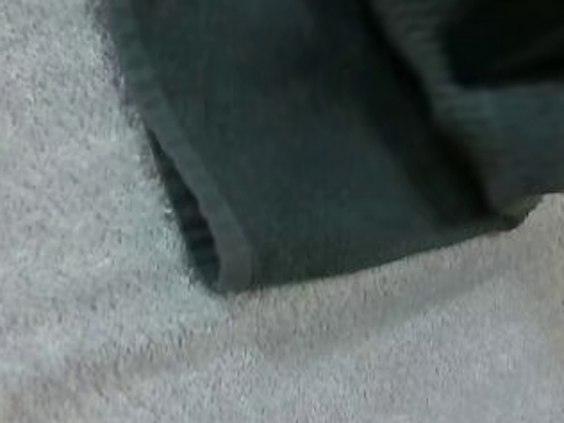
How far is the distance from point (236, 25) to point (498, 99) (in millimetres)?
105

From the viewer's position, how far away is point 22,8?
0.40 metres

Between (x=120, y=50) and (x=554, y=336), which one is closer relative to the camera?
(x=120, y=50)

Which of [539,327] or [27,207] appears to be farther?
[539,327]

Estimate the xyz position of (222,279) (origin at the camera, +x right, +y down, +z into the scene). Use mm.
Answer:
(-21, 24, 382)

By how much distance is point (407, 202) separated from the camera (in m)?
0.43

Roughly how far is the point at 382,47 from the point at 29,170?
156 mm

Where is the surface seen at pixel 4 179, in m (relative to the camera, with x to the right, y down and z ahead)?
(-0.091, -0.010, 0.370)

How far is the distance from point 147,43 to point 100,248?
0.08 m

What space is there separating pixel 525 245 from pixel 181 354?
6.70 inches

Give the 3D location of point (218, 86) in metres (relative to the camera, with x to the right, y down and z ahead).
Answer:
(-0.023, -0.046, 0.409)

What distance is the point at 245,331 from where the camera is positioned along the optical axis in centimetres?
38.9

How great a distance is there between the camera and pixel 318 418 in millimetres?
389

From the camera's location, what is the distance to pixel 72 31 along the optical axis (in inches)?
15.81

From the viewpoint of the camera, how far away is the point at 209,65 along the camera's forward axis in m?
0.41

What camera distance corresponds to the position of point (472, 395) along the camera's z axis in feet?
1.39

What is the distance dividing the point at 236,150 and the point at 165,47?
0.04 metres

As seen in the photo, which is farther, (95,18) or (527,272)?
(527,272)

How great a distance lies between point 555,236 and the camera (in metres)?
0.47

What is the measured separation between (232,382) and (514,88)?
5.69 inches

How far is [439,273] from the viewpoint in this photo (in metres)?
0.44
